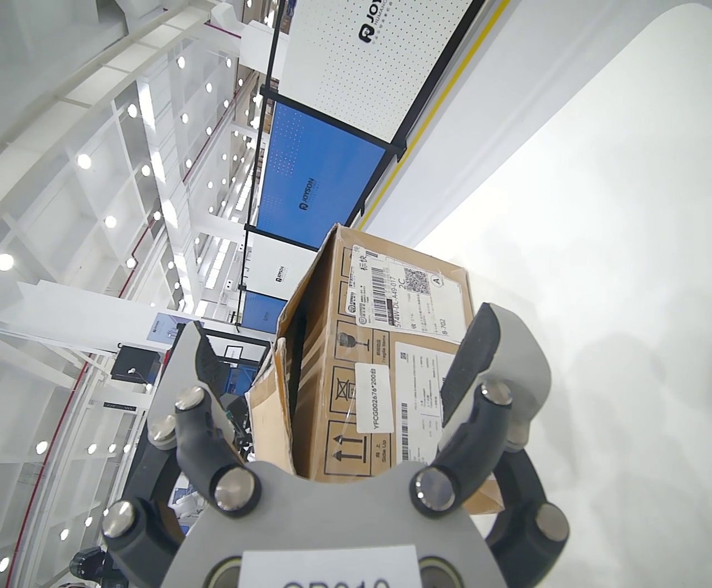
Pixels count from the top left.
Prompt: Which has the larger depth value, the point at <371, 416> or the point at <400, 336>?
[A] the point at <371, 416>
[B] the point at <400, 336>
Response: B

Prompt: What's the 3D distance the point at <357, 251> to the point at <371, 416>?
[A] 6 inches
[B] 2 inches
[C] 3 inches
[D] 1 inch
Response: A

Prompt: The point at <357, 251> or the point at <573, 488>, which one's closer?
[A] the point at <573, 488>
[B] the point at <357, 251>
Response: A

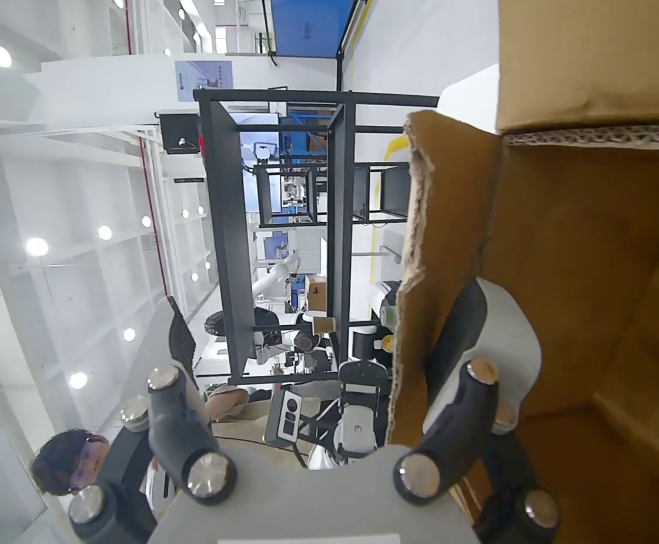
Prompt: Which has the larger depth value, the point at <626, 248> or the point at <367, 409>?
[A] the point at <367, 409>
[B] the point at <626, 248>
Response: A

Prompt: What's the 3D distance the point at <180, 470> to the point at <555, 199>?
[A] 9 inches
[B] 30 inches
[C] 13 inches
[D] 20 inches
Response: A

Prompt: The point at <180, 470> or the point at <546, 248>, which one's closer?
[A] the point at <546, 248>
[B] the point at <180, 470>
Response: B

